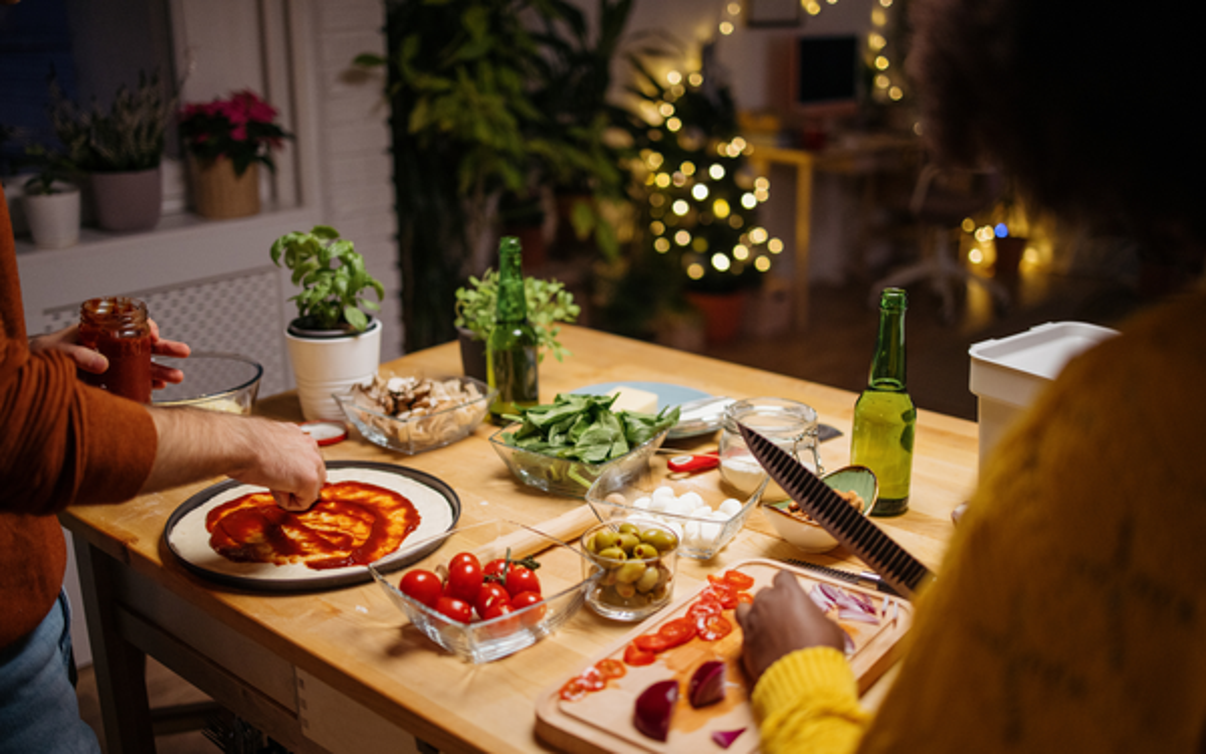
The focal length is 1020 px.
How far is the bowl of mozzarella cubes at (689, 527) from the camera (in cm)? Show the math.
Endpoints: (585, 496), (747, 517)
True size ≈ 22.0 cm
Apparent size = √((747 − 585)² + (517 − 496)²) = 163 px
Distance = focal length × true size ÷ apparent size = 1020 × 22.0 ÷ 163 = 137.7 cm
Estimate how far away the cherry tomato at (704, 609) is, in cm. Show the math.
Endpoints: (687, 611), (723, 608)
True size ≈ 4.1 cm
Apparent size = √((723 − 687)² + (611 − 608)²) = 36 px
Distance = focal length × true size ÷ apparent size = 1020 × 4.1 ÷ 36 = 116.2 cm
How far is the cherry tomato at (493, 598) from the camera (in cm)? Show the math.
Endpoints: (476, 611), (506, 590)
True size ≈ 4.1 cm
Apparent size = √((506 − 476)² + (611 − 590)²) = 37 px
Distance = focal length × true size ÷ apparent size = 1020 × 4.1 ÷ 37 = 113.0 cm
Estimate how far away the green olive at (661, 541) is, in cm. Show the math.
Endpoints: (642, 532), (676, 546)
True size ≈ 4.3 cm
Apparent size = √((676 − 642)² + (546 − 532)²) = 37 px
Distance = focal length × true size ÷ apparent size = 1020 × 4.3 ÷ 37 = 118.5 cm
